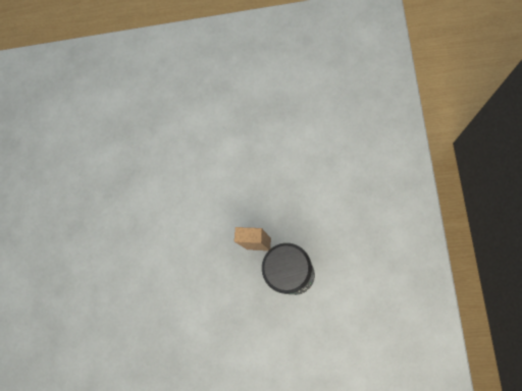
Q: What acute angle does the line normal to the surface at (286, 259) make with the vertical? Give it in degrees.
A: around 0 degrees
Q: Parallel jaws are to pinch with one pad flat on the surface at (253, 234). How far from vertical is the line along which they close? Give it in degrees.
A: around 0 degrees
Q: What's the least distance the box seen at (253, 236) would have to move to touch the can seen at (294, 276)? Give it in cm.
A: around 2.0cm
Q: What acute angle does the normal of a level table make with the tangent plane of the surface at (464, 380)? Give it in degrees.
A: around 89 degrees
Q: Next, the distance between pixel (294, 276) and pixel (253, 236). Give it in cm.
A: around 8.5cm
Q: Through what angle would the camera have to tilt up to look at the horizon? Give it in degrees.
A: around 73 degrees
